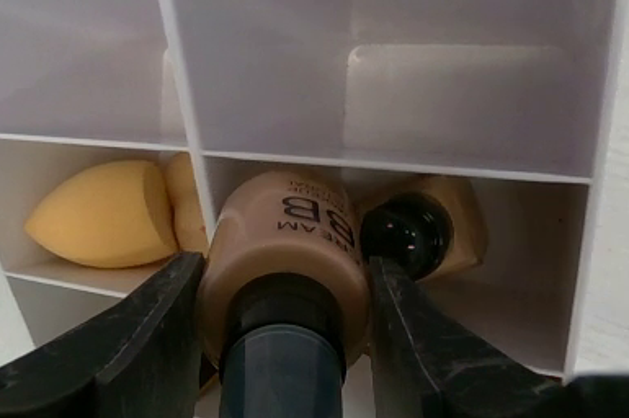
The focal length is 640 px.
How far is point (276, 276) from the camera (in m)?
0.12
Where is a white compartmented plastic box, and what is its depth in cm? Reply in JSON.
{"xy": [373, 54], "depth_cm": 26.1}
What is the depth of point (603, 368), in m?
0.24
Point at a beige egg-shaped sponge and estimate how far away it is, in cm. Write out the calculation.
Pixel: (103, 217)
Opposite edges: (27, 230), (170, 206)
Span in the image = √((170 - 27)² + (230 - 206)²) = 145 px
Actual span ≈ 5.2 cm
Distance = focal length × actual span / span in the image = 640 × 5.2 / 145 = 23.0 cm
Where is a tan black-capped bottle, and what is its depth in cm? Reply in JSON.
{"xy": [281, 306], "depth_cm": 11.7}
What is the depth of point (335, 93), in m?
0.26
